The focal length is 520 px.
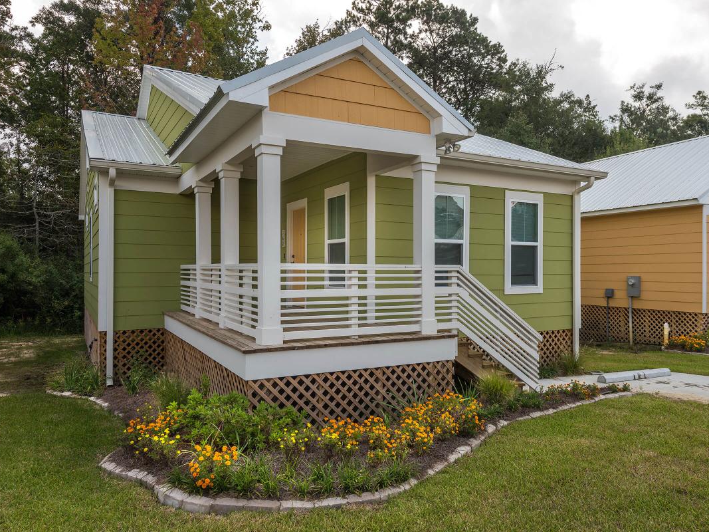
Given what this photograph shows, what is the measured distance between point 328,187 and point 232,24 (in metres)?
18.1

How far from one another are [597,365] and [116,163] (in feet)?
28.7

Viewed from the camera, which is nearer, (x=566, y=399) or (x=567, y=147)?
(x=566, y=399)

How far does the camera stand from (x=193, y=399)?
16.7ft

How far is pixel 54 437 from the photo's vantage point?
5520 millimetres

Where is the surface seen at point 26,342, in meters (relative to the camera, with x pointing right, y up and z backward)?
(-8.29, -1.94, -13.12)

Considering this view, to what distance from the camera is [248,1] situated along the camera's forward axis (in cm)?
2355

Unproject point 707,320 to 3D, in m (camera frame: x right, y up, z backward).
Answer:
(7.58, -1.16, -11.37)

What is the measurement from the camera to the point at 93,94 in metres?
20.0

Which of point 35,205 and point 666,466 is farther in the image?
point 35,205

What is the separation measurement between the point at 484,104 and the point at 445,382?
23.4 metres

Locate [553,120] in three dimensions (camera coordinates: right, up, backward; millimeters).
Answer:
(10357, 7581, -27373)

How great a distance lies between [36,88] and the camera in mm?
20536

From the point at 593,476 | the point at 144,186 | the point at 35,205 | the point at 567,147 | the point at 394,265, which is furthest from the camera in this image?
the point at 567,147

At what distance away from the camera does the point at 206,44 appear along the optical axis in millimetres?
21188

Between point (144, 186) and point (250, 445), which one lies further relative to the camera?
point (144, 186)

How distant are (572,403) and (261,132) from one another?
192 inches

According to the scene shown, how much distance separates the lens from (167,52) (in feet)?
65.5

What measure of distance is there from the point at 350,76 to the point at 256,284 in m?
2.61

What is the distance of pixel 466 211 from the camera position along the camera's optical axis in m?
8.30

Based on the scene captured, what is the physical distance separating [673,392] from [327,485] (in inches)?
218

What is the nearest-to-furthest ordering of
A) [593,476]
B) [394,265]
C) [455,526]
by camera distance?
[455,526] < [593,476] < [394,265]

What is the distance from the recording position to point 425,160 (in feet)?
20.2
